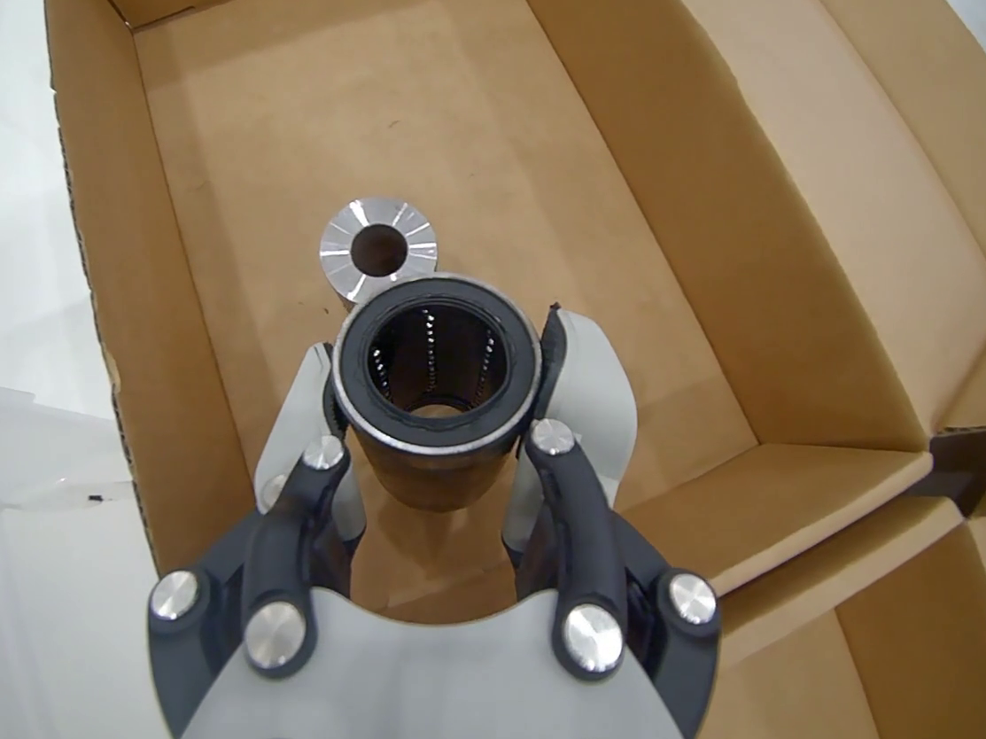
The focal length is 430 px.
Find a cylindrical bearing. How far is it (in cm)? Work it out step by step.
Location: (436, 438)
Endpoints: (357, 433), (537, 339)
Size in pixels = sqrt((537 - 357)^2 + (433 - 339)^2) = 203 px
True size ≈ 4.9 cm
Depth = focal length * true size / size in pixels = 430 * 4.9 / 203 = 10.4 cm
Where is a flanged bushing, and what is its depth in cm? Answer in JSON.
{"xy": [421, 250], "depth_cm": 13.3}
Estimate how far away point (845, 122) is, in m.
0.161
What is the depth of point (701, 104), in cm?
14.7
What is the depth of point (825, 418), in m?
0.141
